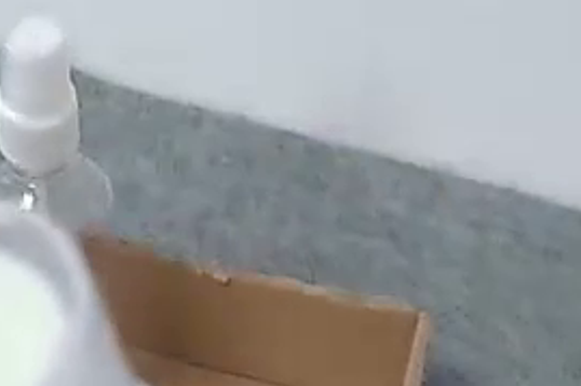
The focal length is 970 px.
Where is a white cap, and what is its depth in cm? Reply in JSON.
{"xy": [35, 95], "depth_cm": 25.9}
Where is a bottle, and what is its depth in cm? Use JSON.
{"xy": [46, 175], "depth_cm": 28.2}
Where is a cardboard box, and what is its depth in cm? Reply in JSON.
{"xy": [290, 380], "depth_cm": 35.3}
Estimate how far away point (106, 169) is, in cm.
44.7
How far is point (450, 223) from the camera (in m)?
0.415
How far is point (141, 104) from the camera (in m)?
0.483
